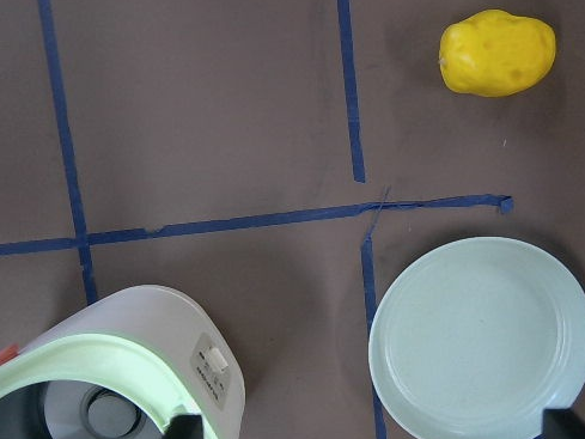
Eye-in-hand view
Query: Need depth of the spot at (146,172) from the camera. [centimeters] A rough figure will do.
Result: 48
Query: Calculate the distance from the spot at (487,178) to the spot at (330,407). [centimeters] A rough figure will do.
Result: 25
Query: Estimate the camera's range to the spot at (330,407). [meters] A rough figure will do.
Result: 0.51
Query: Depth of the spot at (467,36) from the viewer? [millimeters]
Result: 409
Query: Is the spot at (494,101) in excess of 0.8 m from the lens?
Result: No.
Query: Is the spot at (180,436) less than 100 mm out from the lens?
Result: No.
